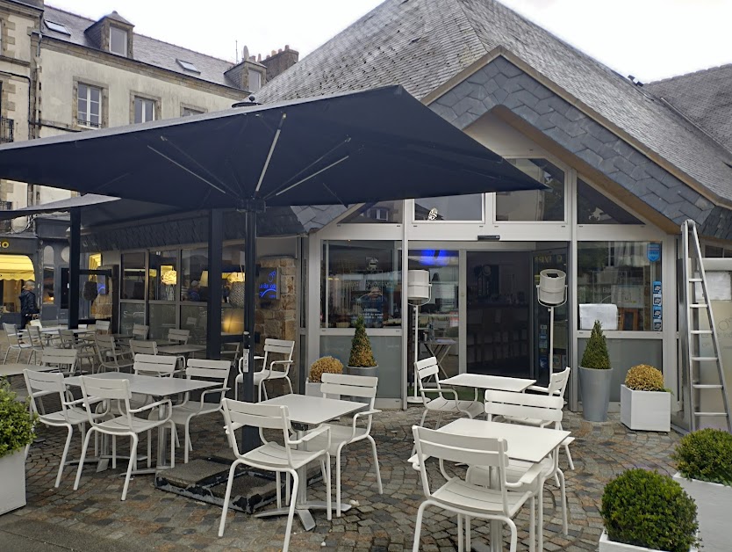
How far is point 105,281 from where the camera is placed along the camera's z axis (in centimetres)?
1446

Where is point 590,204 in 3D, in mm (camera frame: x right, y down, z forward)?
(3170, -1011, 8734)

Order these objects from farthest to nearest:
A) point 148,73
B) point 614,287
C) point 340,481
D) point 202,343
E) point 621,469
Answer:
1. point 148,73
2. point 202,343
3. point 614,287
4. point 621,469
5. point 340,481

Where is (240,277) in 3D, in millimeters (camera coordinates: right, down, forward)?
(-2134, 22, 10469)

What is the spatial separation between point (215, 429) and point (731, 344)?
611 cm

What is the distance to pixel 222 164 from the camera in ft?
17.3

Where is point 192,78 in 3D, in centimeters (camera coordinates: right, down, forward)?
(-810, -921, 2888)

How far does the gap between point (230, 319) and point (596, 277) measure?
5874 millimetres

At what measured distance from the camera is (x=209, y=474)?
516 centimetres

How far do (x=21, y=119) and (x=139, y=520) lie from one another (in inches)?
931

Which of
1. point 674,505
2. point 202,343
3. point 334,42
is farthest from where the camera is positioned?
point 334,42

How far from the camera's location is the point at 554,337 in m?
9.20

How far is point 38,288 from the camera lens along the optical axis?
24281 millimetres

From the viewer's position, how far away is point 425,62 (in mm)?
9414

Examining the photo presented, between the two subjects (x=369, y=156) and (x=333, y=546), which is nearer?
(x=333, y=546)

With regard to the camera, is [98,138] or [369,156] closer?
[98,138]

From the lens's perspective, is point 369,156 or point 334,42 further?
point 334,42

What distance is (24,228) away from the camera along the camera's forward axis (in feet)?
79.3

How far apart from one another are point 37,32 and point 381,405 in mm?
22727

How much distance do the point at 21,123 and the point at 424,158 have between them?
77.2 feet

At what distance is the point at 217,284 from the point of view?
795cm

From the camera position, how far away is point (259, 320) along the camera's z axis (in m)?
9.66

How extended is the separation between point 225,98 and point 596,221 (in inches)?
993
